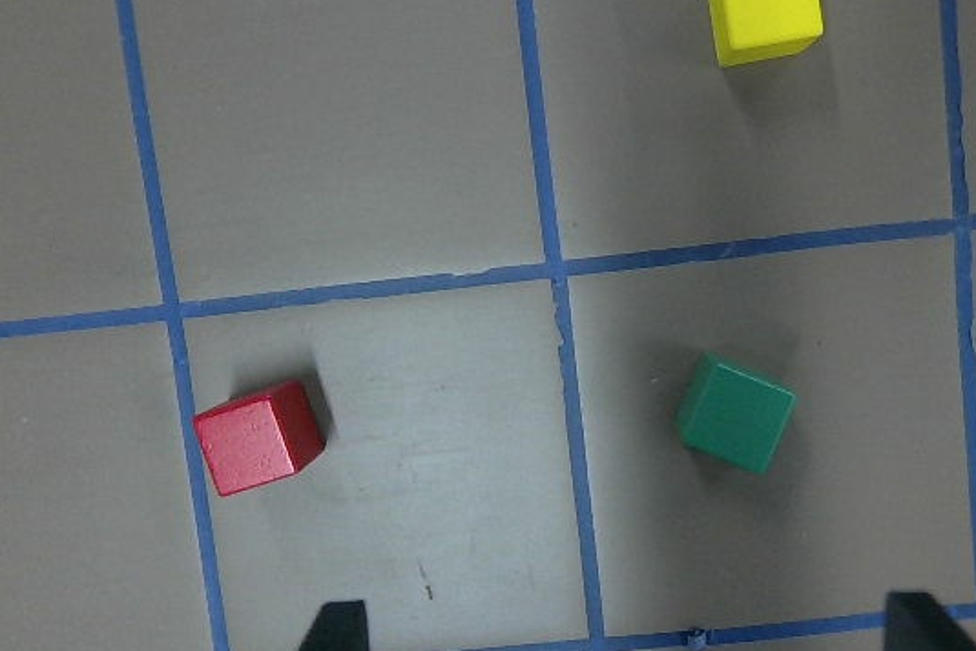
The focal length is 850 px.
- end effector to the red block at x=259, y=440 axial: 12.3 inches
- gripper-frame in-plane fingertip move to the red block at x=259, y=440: 7.1 inches left / 2.0 inches down
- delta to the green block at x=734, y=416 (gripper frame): 3.3 inches right / 1.3 inches down / 11.9 inches forward
